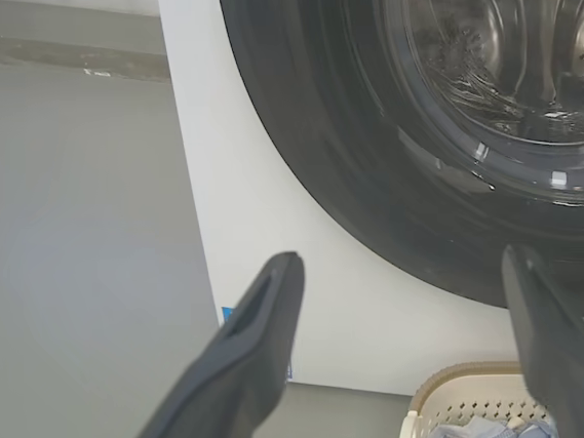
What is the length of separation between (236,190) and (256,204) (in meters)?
0.02

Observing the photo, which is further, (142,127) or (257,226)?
(142,127)

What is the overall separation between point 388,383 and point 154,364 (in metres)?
0.28

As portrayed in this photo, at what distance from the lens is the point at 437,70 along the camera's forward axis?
349mm

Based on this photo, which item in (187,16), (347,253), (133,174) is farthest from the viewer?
(133,174)

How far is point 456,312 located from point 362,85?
9.60 inches

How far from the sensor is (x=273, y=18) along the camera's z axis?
305mm

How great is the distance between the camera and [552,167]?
1.211 ft

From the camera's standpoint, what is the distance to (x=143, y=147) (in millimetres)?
1048

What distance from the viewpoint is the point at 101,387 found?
646 mm

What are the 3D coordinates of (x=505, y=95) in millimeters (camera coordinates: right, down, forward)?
(159, -93, 358)

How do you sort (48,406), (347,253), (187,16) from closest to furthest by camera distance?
(187,16)
(347,253)
(48,406)

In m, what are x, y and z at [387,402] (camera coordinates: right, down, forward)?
(0.106, 0.207, 0.587)

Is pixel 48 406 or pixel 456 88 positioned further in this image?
pixel 48 406

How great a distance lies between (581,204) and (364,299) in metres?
0.21

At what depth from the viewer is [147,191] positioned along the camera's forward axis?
3.058 ft

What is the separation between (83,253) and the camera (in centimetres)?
82.0

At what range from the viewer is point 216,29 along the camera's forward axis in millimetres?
345

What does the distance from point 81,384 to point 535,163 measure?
0.55 m

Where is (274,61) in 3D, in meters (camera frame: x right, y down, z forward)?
(-0.012, -0.098, 0.320)

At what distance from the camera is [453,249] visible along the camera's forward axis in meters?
0.38

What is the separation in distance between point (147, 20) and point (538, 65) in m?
1.22

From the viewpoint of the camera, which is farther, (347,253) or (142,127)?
(142,127)
